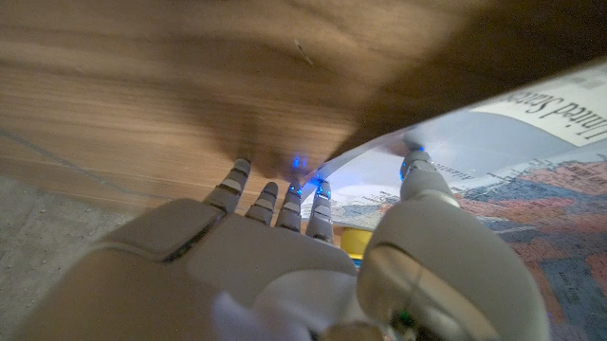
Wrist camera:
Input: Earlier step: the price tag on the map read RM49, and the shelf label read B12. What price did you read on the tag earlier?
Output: The tag read RM49.
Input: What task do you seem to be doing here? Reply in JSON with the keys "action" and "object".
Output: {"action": "gripping or handling by the edge", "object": "printed map"}
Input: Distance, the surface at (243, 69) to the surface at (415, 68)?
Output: 3.0 inches.
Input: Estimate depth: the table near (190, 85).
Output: 4.5 inches.
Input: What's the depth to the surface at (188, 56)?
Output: 3.9 inches.
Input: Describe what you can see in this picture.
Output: A grey robotic hand with blue lights near its fingertips reaches to the edge of a colourful printed sheet on a wood-grain surface, with a bit of something yellow behind the fingers and a grey floor at the lower left.
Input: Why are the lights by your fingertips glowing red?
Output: They're glowing blue, not red.
